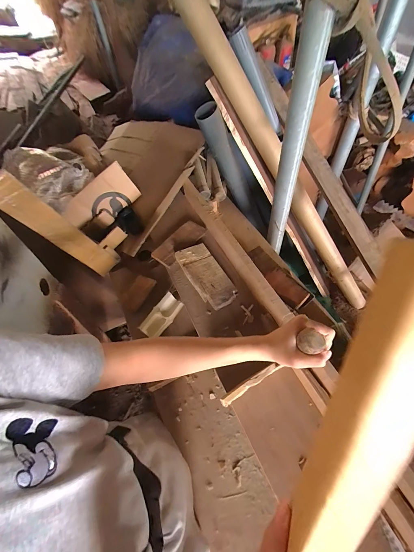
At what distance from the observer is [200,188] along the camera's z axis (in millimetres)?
842

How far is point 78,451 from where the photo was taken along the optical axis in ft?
0.739

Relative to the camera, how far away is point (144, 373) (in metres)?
0.354

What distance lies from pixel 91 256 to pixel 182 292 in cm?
28.8

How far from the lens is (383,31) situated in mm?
853

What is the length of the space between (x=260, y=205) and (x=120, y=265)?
0.695m

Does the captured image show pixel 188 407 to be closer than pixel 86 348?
No

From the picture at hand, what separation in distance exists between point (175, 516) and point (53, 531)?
203 mm

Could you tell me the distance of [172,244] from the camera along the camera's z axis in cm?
79.4

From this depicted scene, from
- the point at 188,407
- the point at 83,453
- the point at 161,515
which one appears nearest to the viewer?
the point at 83,453

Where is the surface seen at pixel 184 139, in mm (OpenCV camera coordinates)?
(-87, -532, 951)

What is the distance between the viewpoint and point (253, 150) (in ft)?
3.293

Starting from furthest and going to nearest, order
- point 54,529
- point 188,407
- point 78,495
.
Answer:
point 188,407, point 78,495, point 54,529

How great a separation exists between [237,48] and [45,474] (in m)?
1.180

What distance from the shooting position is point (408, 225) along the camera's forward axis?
168.0 cm

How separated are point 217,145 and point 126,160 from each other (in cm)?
41.3

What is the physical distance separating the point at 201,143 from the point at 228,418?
36.10 inches

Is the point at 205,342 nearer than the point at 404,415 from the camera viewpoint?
No

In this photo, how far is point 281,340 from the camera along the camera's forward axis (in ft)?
1.114

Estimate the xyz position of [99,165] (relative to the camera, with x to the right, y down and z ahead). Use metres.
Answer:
(-0.469, -0.481, 1.065)

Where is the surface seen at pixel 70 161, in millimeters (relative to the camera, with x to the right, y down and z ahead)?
(-545, -456, 975)

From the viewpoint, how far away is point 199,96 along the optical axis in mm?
897

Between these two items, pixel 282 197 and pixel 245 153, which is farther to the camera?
pixel 245 153
